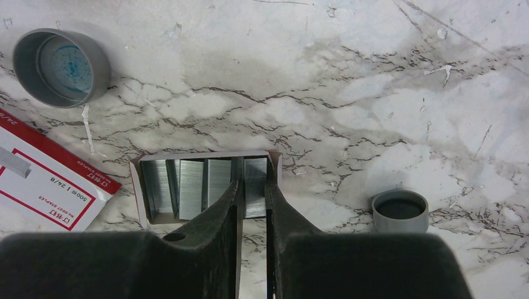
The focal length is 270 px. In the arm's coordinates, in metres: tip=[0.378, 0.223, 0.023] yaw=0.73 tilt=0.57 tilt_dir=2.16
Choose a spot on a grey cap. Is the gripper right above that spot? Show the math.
Grey cap: at (399, 205)
Spot straight below the gripper: (255, 179)
Offset right in the image ≈ 0.082 m
Offset up in the image ≈ -0.015 m
Image right, in the arm's axes = (cos(yaw), sin(yaw)) = (cos(0.73), sin(0.73)) = (0.745, 0.667)
Image up, in the arm's axes = (-sin(yaw), cos(yaw)) = (-0.667, 0.745)
Move = offset right × image right + offset up × image up = 0.082 × (0.745, 0.667) + (-0.015) × (-0.667, 0.745) = (0.071, 0.044) m
Goal = tip + move = (0.378, 0.223) + (0.071, 0.044) = (0.449, 0.267) m
Length of the move = √(0.071² + 0.044²) = 0.084 m
Lined up (within 0.02 m)? 0.084 ≥ 0.02, so no
